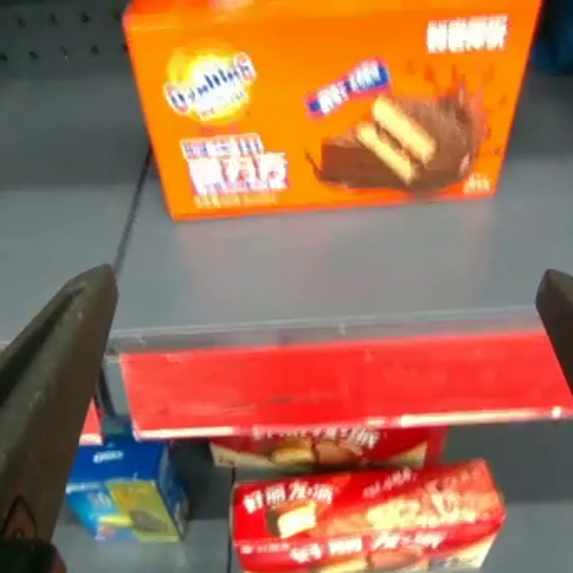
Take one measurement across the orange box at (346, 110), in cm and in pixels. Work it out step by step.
Physical span ≈ 18.6 cm
Edges: (145, 110), (515, 110)
Span in pixels = 515 - 145 = 370 px
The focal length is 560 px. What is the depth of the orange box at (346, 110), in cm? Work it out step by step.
Depth = focal length × physical span / span in pixels = 560 × 18.6 / 370 = 28.2 cm
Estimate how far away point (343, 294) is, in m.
0.27
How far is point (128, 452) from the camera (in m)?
0.51
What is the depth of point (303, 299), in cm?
26.6
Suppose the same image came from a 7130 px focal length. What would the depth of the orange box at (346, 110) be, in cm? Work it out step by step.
Depth = focal length × physical span / span in pixels = 7130 × 18.6 / 370 = 358.4 cm
